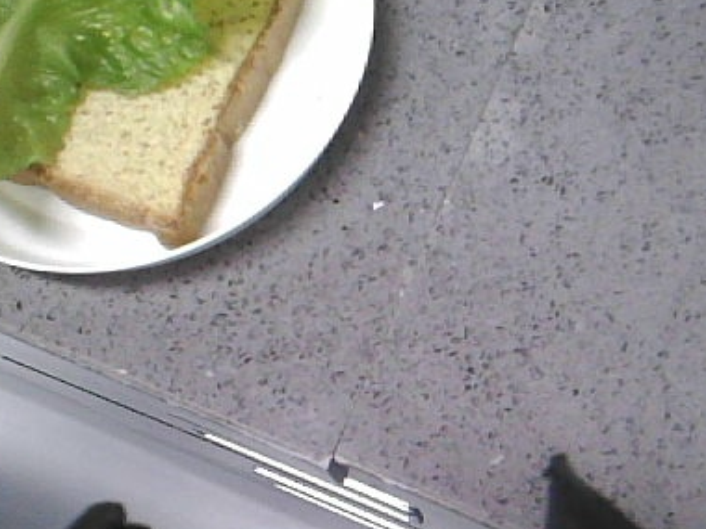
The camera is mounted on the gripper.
Operator: For this image, determine the depth of point (130, 184). Measure in centimetres. Round it. Digits only.
Robot: 30
Operator: Compute the depth of point (465, 164) in camera coordinates. Measure in centimetres. Round it. Digits only.
Robot: 31
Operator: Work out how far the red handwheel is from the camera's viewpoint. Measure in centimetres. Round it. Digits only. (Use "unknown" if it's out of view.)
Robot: unknown
Operator: At which pixel can you see the lettuce, and how far away, in centimetres? (Use "unknown" if it's out of view.)
Robot: (90, 0), 31 centimetres
